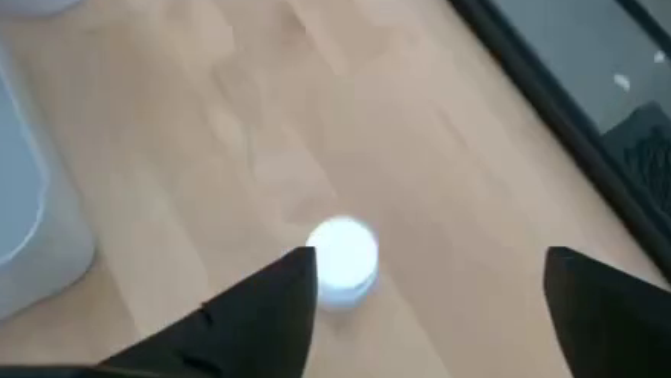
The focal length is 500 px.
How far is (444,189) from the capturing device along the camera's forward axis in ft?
1.070

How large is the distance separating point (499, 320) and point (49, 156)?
28.0 centimetres

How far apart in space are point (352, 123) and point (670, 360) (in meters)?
0.288

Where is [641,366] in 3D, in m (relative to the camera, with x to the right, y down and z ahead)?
(0.045, 0.026, 0.068)

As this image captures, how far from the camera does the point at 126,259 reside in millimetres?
303

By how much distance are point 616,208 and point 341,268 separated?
0.690 feet

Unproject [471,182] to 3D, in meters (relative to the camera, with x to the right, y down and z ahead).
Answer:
(0.093, -0.004, 0.329)

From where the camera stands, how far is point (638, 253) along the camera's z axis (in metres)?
0.316

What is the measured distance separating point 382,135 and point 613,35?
1346 millimetres

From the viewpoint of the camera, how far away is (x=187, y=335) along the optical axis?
2.66 inches

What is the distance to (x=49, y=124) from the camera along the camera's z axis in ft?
1.082

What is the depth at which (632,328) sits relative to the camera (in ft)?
0.230

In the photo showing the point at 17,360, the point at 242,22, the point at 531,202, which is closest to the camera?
the point at 17,360

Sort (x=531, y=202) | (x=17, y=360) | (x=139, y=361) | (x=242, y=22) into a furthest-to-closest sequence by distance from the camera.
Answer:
(x=242, y=22), (x=531, y=202), (x=17, y=360), (x=139, y=361)

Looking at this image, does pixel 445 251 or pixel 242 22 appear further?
pixel 242 22

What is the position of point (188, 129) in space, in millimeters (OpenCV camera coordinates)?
(-95, -39, 333)

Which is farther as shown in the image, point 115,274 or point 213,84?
point 213,84

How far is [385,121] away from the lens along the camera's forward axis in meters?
0.341

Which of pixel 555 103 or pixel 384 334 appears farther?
pixel 555 103

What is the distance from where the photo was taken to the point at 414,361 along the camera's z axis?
0.948 ft

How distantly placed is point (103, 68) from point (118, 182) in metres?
0.085

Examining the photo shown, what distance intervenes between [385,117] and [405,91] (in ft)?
0.086

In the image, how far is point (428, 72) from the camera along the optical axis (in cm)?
35.6
